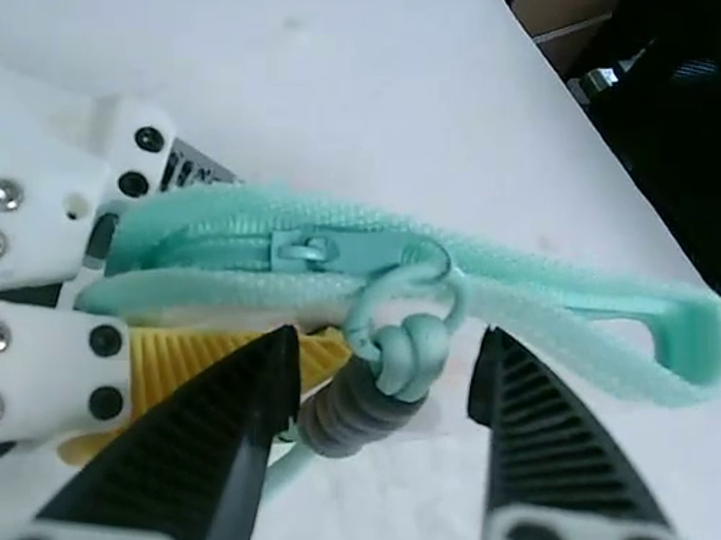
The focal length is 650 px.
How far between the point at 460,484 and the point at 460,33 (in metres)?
0.32

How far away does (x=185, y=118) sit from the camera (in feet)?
1.17

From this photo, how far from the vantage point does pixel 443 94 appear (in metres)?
0.45

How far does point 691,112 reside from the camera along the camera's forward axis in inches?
23.76

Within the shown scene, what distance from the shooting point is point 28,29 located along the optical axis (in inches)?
13.31

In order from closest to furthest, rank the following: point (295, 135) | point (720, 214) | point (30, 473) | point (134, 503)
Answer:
point (134, 503)
point (30, 473)
point (295, 135)
point (720, 214)

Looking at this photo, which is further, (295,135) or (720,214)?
(720,214)

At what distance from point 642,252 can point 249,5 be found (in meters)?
0.32

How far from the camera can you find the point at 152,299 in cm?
12.7

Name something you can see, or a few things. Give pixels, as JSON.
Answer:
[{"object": "knotted green pull cord", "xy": [401, 342]}, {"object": "pouch", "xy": [509, 277]}, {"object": "zipper slider", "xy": [306, 247]}]

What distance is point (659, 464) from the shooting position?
39.3 centimetres

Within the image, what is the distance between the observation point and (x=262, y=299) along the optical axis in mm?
130

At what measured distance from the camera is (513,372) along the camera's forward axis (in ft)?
0.39

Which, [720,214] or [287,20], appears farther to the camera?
[720,214]

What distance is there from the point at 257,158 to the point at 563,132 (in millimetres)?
242

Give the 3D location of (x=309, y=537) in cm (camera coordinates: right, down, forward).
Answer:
(-2.3, 12.0, 29.6)

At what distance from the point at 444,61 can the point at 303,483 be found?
30.6cm

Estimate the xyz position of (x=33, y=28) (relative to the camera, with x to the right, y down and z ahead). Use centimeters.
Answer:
(-17.4, -12.9, 34.0)
